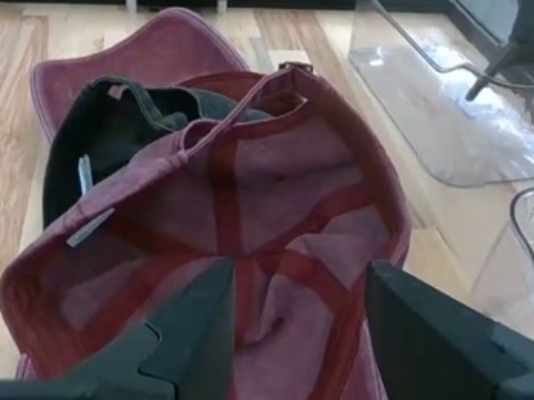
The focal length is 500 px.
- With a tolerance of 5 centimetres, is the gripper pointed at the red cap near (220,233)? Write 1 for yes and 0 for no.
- 0
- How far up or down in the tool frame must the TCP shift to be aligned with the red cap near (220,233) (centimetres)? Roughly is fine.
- Down by 8 centimetres.
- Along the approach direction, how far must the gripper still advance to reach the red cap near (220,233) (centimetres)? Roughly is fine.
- Approximately 18 centimetres.
